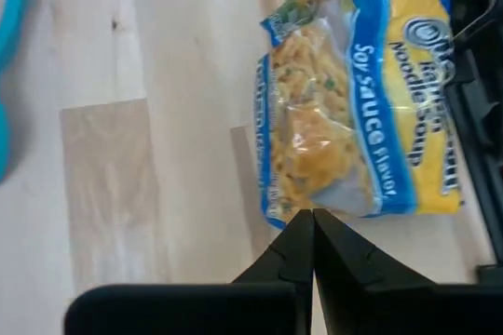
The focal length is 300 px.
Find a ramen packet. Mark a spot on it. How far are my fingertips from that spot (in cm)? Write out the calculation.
Where the fingertips would meet: at (316, 223), depth ≈ 11.0 cm
Ramen packet: at (355, 130), depth ≈ 13.6 cm
Forward = object depth - fingertip depth = 13.6 - 11.0 = 2.6 cm
Right of the fingertips ≈ 2.0 cm
Down from the fingertips ≈ -3.7 cm
Distance = √(forward² + right² + down²) = √(2.6² + 2.0² + (-3.7)²) = 4.9 cm
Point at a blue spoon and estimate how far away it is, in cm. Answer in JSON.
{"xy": [5, 37], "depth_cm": 16.1}
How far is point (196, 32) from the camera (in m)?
0.186
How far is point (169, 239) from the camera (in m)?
0.161
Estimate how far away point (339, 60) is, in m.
0.137
